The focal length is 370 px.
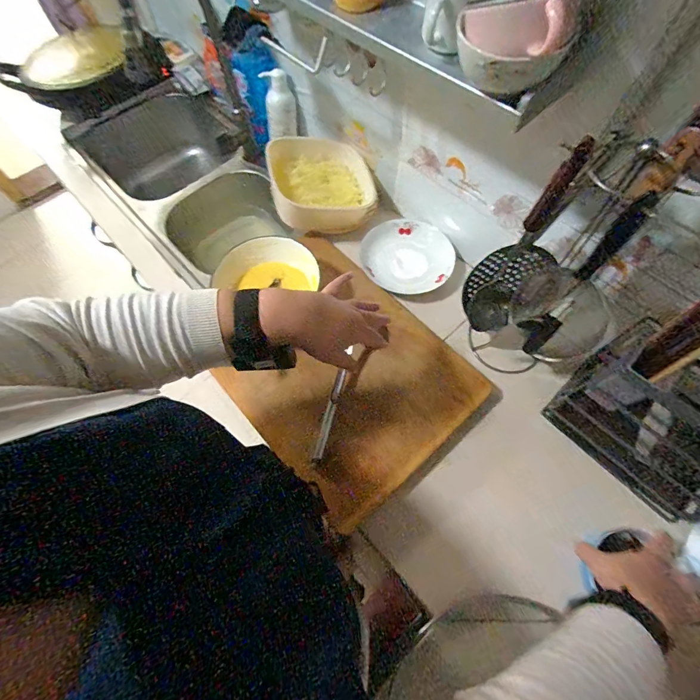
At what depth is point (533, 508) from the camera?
26.52 inches

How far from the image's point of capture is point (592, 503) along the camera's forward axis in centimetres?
65.0

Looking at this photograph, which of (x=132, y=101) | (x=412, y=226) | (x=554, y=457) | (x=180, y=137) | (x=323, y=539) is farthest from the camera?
(x=180, y=137)

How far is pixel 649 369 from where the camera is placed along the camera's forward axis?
0.446 m

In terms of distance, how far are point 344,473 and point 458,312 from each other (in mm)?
377

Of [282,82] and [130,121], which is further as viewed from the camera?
[130,121]

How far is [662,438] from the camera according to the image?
1.560ft

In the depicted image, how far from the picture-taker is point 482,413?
0.628m

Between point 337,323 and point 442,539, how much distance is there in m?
0.396

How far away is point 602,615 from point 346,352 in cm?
37.2

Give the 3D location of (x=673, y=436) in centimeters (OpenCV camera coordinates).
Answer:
(40.6, 10.9, 45.9)

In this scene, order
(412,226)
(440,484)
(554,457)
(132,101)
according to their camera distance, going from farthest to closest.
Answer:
(132,101) > (412,226) > (554,457) > (440,484)

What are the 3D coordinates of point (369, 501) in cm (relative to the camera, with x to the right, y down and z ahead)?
(3.0, 22.9, 55.4)

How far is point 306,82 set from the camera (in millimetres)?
799

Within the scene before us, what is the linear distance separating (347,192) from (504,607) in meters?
0.812

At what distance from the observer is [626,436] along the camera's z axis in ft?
1.729

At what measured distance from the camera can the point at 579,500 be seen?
65.8 cm

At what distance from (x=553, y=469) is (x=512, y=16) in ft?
2.283

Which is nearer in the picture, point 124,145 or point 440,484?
point 440,484

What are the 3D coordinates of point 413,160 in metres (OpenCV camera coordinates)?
(0.122, -0.365, 0.705)

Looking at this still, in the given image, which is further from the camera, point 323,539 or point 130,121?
point 130,121

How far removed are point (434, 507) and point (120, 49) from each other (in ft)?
4.241

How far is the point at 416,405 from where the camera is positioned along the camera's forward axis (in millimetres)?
622
